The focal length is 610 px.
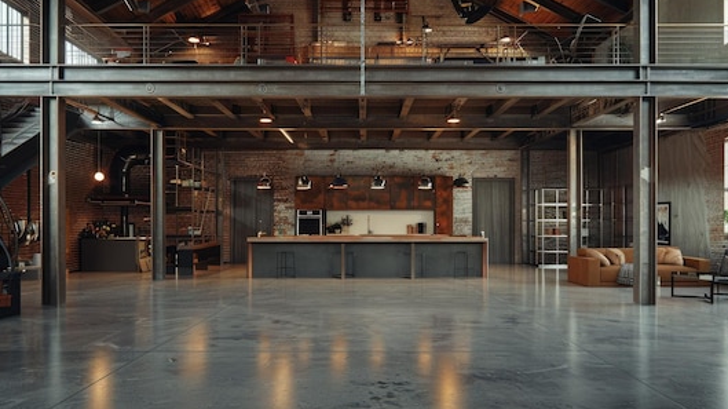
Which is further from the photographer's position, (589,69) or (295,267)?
(295,267)

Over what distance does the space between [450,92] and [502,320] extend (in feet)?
11.7

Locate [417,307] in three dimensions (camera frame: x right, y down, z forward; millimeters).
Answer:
(783, 1506, 8858)

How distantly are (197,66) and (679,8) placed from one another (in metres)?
9.73

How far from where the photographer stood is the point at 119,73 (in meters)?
9.18

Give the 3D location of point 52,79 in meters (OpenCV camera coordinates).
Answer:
(-4.63, -1.86, 9.02)

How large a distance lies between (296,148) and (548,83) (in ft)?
29.9

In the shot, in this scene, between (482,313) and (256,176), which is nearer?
(482,313)

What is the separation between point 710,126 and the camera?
12.5m

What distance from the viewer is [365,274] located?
13.5 m

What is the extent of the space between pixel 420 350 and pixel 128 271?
11.2 m

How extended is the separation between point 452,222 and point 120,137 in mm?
9417

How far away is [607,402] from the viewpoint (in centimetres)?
420

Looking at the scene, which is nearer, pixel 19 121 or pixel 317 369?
pixel 317 369

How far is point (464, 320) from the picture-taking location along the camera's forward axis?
777 centimetres

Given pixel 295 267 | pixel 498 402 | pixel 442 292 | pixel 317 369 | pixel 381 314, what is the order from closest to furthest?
pixel 498 402 < pixel 317 369 < pixel 381 314 < pixel 442 292 < pixel 295 267

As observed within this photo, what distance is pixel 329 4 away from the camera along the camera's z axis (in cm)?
1666

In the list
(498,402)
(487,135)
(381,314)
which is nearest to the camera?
(498,402)

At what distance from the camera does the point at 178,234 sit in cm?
1684

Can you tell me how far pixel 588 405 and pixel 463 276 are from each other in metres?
9.52

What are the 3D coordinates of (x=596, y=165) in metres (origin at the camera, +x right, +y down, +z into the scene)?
(6.86, -1.14, 17.88)

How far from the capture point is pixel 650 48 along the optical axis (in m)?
9.14

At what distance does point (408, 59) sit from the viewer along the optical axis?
12891 millimetres
